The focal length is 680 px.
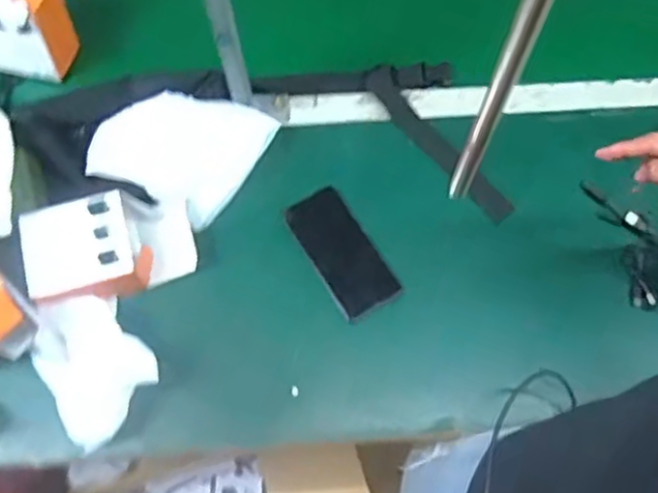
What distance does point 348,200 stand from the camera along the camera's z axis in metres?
0.817

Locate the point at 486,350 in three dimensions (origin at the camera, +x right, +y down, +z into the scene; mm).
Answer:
(176, 117, 756)

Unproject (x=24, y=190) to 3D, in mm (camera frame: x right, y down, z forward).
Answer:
(-328, -60, 742)

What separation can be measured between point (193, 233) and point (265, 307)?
124 millimetres

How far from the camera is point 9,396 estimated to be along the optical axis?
737 millimetres

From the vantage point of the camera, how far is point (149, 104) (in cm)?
79.3

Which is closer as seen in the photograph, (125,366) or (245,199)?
(125,366)

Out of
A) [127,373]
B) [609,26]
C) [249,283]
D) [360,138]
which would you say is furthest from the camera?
[609,26]

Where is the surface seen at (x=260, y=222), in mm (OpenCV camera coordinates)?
(-80, -27, 799)

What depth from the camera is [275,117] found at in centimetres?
85.7

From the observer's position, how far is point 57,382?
2.315 ft

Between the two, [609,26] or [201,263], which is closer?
[201,263]

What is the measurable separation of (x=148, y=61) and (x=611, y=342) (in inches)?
36.35

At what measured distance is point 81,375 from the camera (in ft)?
2.310

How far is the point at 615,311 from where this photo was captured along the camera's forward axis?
30.60 inches

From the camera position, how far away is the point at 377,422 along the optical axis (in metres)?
0.729

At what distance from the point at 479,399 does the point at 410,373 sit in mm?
79

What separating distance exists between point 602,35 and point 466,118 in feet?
1.810

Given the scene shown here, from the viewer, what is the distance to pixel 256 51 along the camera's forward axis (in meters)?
1.101

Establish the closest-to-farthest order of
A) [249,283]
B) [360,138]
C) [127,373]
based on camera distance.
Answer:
[127,373] < [249,283] < [360,138]

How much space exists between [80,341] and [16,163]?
0.212 metres

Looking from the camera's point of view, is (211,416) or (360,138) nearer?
(211,416)

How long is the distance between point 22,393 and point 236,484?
666 mm
